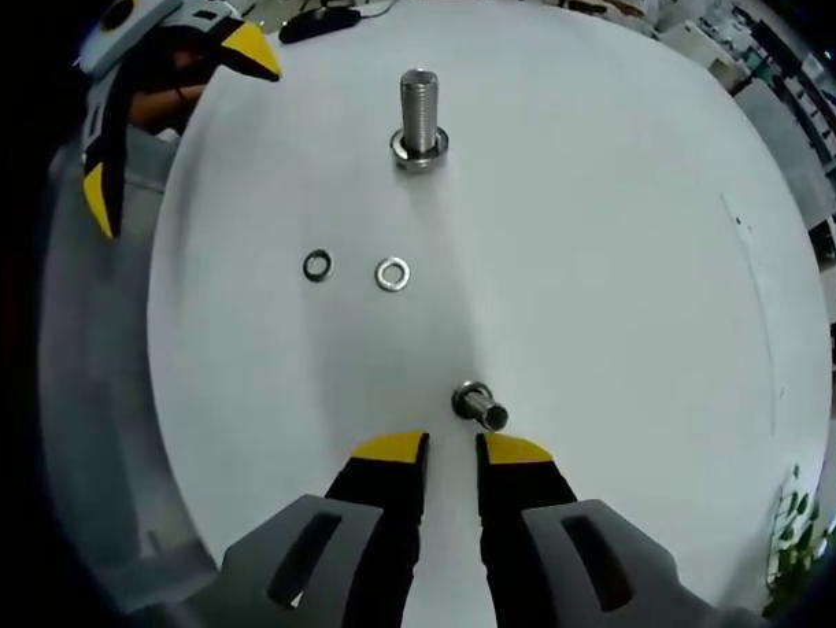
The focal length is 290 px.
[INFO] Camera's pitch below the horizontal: 79°
